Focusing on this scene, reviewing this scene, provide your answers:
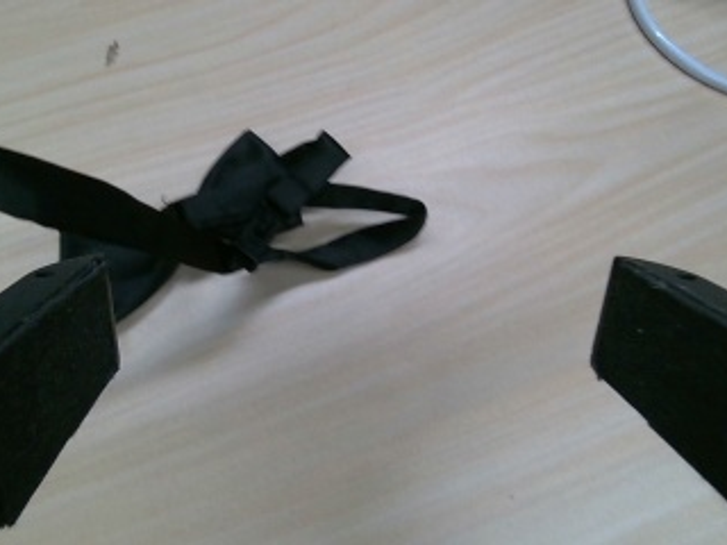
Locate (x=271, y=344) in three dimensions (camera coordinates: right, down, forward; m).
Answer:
(-0.037, 0.028, 0.192)

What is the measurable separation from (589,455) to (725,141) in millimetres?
158

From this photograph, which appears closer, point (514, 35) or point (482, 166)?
point (482, 166)

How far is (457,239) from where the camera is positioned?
21.2 centimetres

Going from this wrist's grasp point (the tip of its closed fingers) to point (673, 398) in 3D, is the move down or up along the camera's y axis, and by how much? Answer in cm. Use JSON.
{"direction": "down", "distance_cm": 1.8}

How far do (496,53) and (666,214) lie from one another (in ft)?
0.355

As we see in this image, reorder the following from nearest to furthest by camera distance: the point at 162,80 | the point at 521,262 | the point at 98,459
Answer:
1. the point at 98,459
2. the point at 521,262
3. the point at 162,80

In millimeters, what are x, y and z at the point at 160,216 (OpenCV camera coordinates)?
(-61, -17, 144)

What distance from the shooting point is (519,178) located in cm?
22.4

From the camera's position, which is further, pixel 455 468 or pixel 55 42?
pixel 55 42

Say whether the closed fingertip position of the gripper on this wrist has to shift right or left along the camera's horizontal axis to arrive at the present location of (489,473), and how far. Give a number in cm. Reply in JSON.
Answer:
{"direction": "right", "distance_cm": 4.5}

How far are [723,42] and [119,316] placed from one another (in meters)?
0.310

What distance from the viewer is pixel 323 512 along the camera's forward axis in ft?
0.570

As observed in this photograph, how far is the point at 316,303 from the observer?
0.199 m

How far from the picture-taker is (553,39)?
252mm

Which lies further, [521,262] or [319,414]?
[521,262]

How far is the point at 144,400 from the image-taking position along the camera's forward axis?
18.2 centimetres

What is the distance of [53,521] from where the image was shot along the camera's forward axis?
6.55 inches

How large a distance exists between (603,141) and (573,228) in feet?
0.156

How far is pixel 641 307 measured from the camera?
88mm

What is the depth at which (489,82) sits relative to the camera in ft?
0.792

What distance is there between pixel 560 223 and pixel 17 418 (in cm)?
20.7

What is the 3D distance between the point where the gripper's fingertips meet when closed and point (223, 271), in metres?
0.080

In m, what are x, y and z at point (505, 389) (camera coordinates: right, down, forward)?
(0.054, 0.045, 0.192)

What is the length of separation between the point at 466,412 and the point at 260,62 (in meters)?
0.188

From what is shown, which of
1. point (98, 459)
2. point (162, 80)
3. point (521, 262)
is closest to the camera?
point (98, 459)

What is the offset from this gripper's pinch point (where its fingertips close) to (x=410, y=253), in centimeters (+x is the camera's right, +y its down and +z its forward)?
(1.9, -1.0, 9.7)
